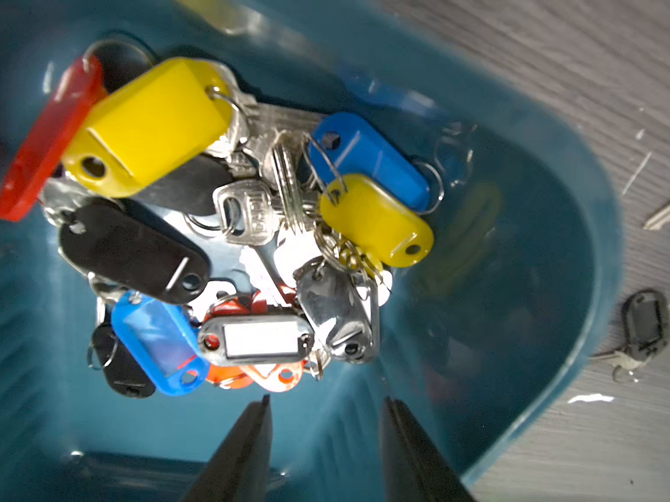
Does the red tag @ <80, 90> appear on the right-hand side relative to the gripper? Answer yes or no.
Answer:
No
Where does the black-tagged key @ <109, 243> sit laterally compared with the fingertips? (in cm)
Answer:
Left by 7.0 cm
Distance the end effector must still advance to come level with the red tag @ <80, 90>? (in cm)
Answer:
2.4 cm
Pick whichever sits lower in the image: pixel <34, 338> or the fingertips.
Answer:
The fingertips
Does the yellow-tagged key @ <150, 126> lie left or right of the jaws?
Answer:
Left
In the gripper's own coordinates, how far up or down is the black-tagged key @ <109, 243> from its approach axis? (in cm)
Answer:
Up by 4.7 cm
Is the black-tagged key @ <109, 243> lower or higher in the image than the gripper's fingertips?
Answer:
Higher
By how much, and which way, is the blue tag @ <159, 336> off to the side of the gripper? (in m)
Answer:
Left by 0.064 m
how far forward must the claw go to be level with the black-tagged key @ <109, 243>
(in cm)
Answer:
2.7 cm
